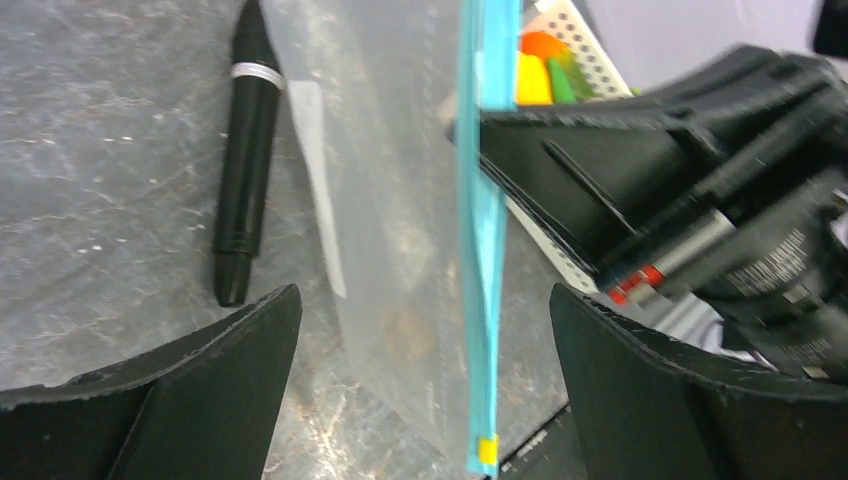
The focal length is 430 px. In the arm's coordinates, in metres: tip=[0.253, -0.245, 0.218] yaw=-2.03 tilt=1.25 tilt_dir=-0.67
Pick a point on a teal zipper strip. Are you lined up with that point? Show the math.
Teal zipper strip: at (481, 195)
Spot straight below the gripper: (275, 338)
Offset right in the picture: about 0.026 m
Offset up in the picture: about 0.043 m
Picture right, in the arm's axes = (cos(yaw), sin(yaw)) = (cos(-2.03), sin(-2.03)) = (-0.443, -0.896)
Picture up, in the arm's axes = (-sin(yaw), cos(yaw)) = (0.896, -0.443)
Move = offset right * picture right + offset up * picture up = 0.026 * (-0.443, -0.896) + 0.043 * (0.896, -0.443) = (0.027, -0.042) m
Goal = tip + move = (0.253, -0.245) + (0.027, -0.042) = (0.280, -0.287) m
Distance to move = sqrt(0.027^2 + (-0.042)^2) = 0.050 m
Lined up (within 0.02 m)? 0.050 >= 0.02, so no
